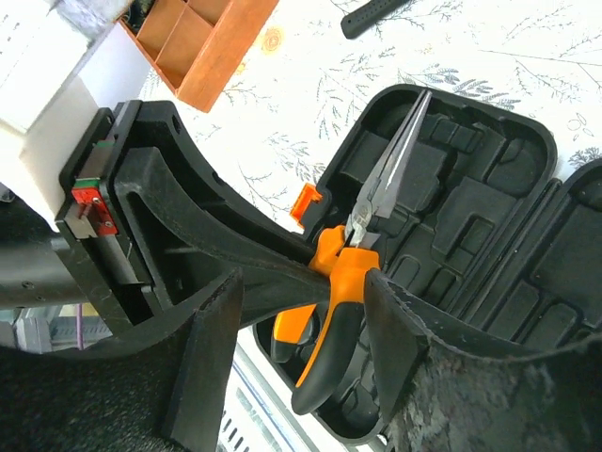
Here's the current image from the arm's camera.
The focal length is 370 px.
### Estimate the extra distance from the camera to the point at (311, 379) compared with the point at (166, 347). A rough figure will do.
10cm

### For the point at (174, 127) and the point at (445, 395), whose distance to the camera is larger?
the point at (174, 127)

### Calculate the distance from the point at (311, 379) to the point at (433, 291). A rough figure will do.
13cm

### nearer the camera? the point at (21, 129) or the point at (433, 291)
the point at (21, 129)

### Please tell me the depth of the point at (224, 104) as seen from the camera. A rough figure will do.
46cm

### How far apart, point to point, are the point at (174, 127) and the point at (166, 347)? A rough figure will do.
11cm

